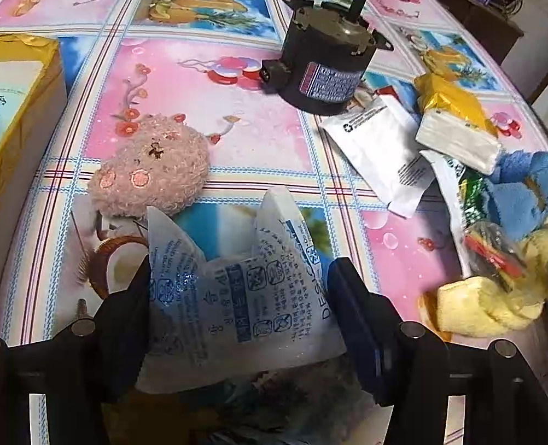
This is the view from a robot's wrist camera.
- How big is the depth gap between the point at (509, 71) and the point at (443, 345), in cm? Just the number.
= 119.9
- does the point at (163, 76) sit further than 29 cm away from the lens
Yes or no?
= no
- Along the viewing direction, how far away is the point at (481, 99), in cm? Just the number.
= 32.2
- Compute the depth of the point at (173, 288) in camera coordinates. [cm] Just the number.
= 11.1
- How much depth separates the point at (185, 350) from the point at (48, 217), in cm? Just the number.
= 2.4
